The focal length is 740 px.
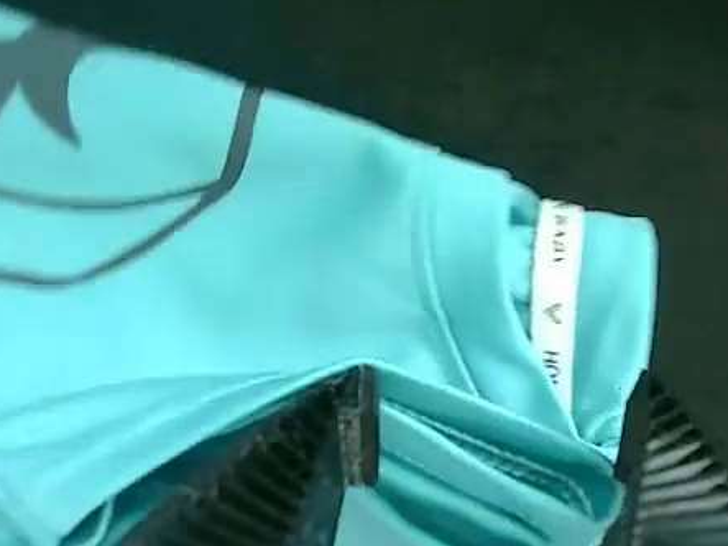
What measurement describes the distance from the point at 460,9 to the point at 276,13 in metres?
0.049

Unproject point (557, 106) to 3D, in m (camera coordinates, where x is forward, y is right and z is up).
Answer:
(0.202, 0.054, 0.046)

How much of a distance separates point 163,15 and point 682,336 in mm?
165

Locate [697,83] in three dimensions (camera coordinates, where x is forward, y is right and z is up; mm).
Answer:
(205, 95, 54)

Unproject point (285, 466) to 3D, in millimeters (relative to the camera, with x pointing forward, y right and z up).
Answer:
(104, -11, -27)

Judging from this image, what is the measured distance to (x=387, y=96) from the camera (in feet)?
0.652

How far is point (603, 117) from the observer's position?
203 mm

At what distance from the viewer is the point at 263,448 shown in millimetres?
107

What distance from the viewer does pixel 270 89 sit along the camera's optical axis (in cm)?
19.7

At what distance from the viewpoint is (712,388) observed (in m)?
0.208

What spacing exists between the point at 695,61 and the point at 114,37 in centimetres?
15.7

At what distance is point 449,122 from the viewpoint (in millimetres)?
200

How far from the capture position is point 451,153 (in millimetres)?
200

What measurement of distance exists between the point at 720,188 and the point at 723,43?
0.135 feet

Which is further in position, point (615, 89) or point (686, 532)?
point (615, 89)

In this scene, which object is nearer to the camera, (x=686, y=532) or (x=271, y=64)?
(x=686, y=532)

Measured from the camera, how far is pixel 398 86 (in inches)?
7.83

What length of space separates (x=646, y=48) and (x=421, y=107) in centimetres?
6.6

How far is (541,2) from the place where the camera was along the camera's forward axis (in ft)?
0.659

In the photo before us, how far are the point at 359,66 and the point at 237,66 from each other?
3.1cm

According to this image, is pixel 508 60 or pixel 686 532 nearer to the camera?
pixel 686 532
